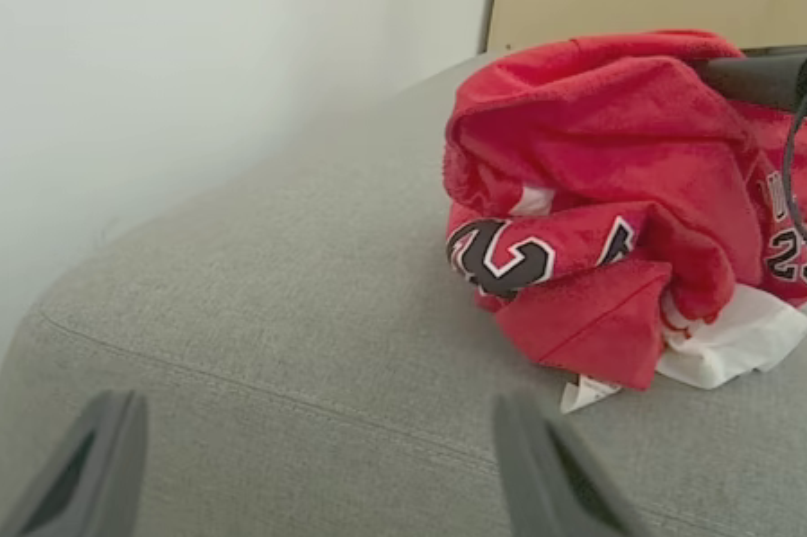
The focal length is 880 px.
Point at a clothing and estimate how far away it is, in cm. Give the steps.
Pixel: (637, 264)
Edge pixels: (602, 38), (648, 386)
Apparent span = √((648 − 602)² + (386 − 38)²) = 351 px
True span ≈ 17.5 cm
Depth = focal length × true span ÷ apparent span = 880 × 17.5 ÷ 351 = 43.9 cm
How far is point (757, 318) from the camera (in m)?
0.451
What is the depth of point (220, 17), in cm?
108.8
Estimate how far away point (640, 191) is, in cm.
41.9
